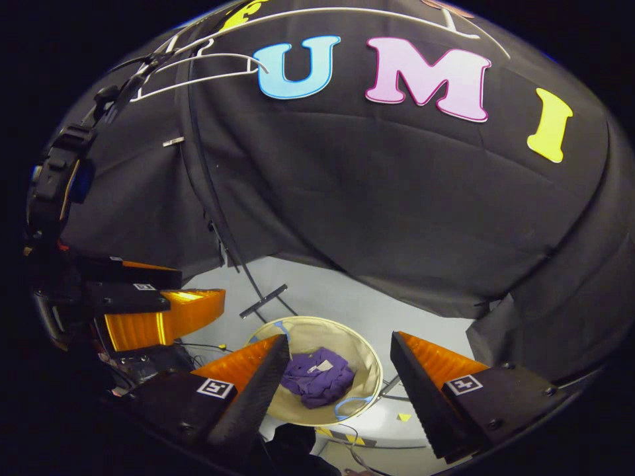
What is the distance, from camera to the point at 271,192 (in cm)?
84.4

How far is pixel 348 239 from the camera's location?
84.5cm

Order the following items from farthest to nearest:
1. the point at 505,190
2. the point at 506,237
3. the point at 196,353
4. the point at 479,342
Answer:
the point at 196,353, the point at 479,342, the point at 506,237, the point at 505,190

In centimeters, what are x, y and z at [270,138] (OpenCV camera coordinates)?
(-17.9, -40.8, 67.4)

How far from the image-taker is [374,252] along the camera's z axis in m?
0.83

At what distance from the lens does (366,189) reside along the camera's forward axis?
0.66 meters

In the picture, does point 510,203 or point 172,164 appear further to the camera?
point 172,164

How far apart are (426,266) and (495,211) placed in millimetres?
384

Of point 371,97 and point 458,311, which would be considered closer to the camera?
point 371,97

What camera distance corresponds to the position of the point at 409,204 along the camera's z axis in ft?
2.05

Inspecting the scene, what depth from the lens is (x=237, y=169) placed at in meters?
0.82

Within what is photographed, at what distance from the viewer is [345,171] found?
65.2cm

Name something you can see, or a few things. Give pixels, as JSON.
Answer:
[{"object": "bare hanger", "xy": [203, 66]}]

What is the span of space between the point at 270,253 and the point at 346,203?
0.59m

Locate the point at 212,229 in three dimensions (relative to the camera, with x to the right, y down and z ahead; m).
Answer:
(-0.561, -0.052, 1.027)

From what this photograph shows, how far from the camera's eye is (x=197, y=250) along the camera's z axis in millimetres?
1091

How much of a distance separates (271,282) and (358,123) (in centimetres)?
92.6

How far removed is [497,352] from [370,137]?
121.0 cm
